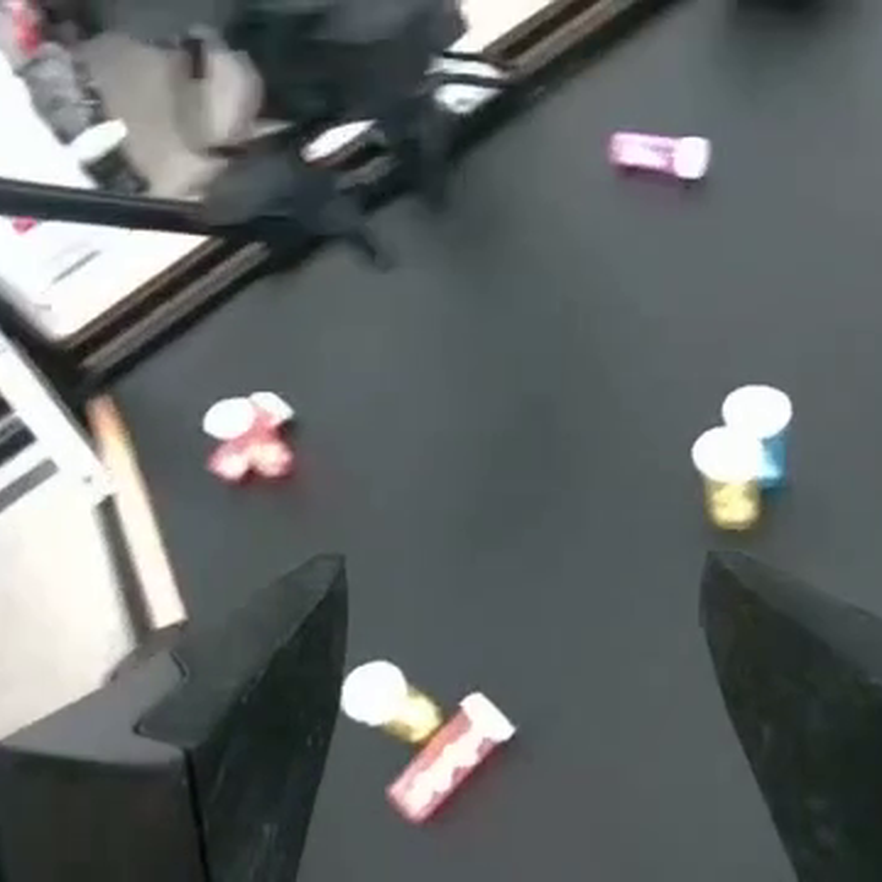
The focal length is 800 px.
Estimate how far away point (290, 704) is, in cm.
7.9
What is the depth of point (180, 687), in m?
0.067
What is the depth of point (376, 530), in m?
0.490
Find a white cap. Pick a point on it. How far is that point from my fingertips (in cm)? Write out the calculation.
Where the fingertips would meet: pixel (523, 581), depth ≈ 10.9 cm
White cap: pixel (376, 689), depth ≈ 36.6 cm
Forward = object depth - fingertip depth = 36.6 - 10.9 = 25.7 cm
Right of the fingertips ≈ -4.3 cm
Down from the fingertips ≈ 9.4 cm
Straight-line distance = sqrt(forward^2 + right^2 + down^2) = sqrt(25.7^2 + (-4.3)^2 + 9.4^2) = 27.7 cm
